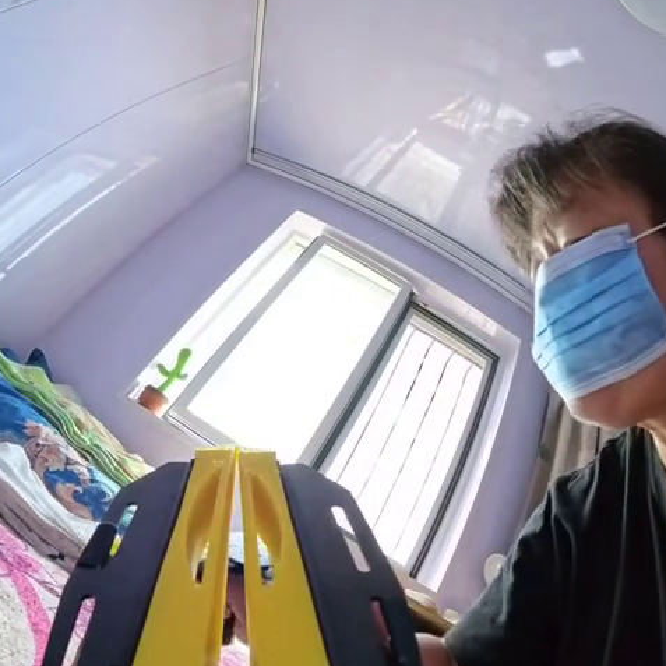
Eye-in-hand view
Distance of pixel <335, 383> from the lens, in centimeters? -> 242.6 cm or so.
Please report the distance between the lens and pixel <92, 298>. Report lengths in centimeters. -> Maybe 220.1 cm.
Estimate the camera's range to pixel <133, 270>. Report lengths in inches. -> 94.3 in from the camera.
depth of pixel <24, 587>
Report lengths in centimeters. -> Close to 27.6 cm.
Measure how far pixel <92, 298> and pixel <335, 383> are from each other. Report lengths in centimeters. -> 162.2 cm
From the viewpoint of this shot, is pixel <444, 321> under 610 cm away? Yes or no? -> yes
